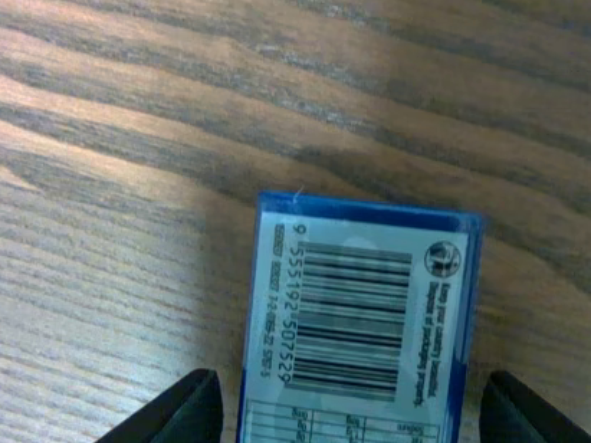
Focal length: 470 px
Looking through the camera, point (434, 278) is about 7.4 cm away.
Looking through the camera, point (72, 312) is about 11.0 cm away.
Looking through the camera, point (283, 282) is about 7.8 cm away.
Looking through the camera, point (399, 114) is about 9.6 cm away.
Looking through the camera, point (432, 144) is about 9.5 cm away.
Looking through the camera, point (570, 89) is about 9.0 cm away.
